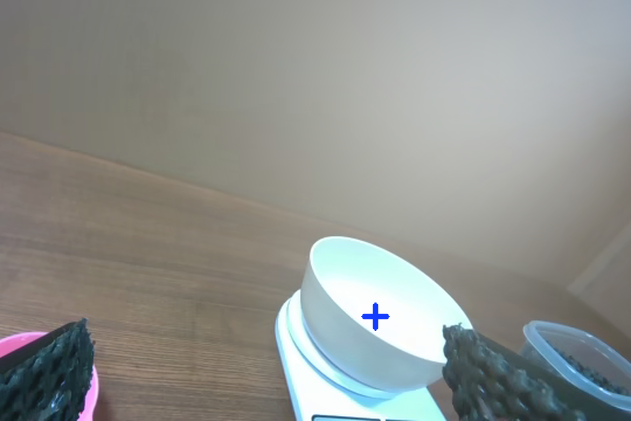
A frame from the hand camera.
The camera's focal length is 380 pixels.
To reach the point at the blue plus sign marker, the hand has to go right.
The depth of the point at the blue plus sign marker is 417 millimetres.
